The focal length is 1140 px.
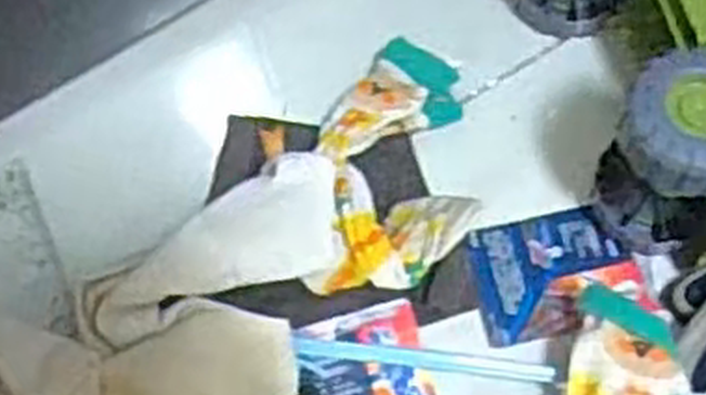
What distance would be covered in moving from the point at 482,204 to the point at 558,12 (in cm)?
11.1

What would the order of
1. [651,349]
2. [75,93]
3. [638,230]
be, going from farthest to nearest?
[75,93], [638,230], [651,349]

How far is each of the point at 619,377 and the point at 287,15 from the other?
10.26 inches

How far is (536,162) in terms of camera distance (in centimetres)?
55.9

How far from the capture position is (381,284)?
20.75 inches

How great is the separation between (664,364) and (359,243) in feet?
0.483

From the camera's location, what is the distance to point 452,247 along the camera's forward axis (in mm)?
527

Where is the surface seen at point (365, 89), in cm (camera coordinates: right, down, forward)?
(0.6, -5.4, 56.7)

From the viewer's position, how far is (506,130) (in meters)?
0.565

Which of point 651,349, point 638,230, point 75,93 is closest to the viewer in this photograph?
point 651,349

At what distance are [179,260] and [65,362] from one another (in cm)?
6.7

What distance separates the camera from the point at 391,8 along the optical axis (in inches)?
23.73

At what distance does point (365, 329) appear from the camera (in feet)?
1.754

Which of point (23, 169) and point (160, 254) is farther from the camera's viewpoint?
point (23, 169)

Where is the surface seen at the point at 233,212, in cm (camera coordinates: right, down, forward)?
(-5.4, 0.7, 51.5)

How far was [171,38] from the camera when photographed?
23.88 inches

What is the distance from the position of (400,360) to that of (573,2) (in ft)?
0.665

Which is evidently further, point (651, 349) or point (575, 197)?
point (575, 197)

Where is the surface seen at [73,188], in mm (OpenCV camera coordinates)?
(-140, -5, 574)

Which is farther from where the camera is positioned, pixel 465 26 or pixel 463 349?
pixel 465 26

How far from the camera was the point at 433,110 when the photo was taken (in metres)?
0.568

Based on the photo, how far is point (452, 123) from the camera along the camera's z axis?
1.869ft
